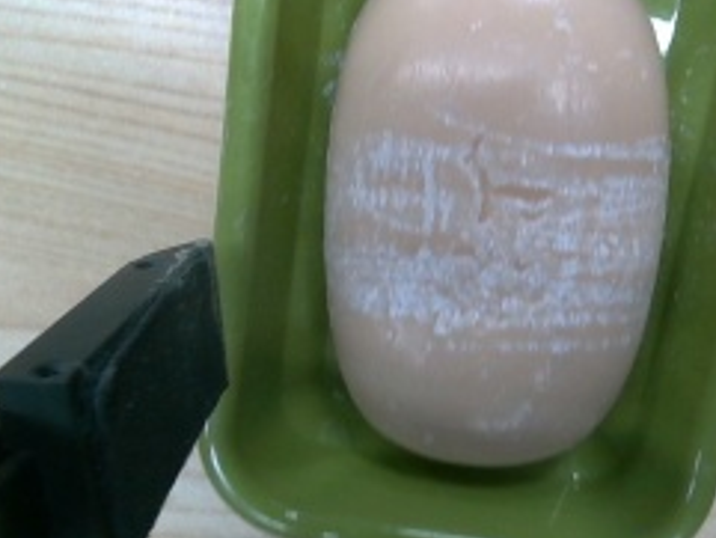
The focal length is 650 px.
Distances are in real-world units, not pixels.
Can you estimate how far the spot at (43,19) is from the spot at (4,120)? A rough figure will do. Tell me briefly.
=> Looks like 2 cm.
What is the distance between the spot at (533,500) and the green soap dish at pixel (274,123), measured point to point? A rough figure will do. Tell me briefly.
=> Approximately 8 cm.
dist the spot at (708,352) to the spot at (245,506)? A rough figure will do. Tell me briefly.
=> Estimated: 9 cm.
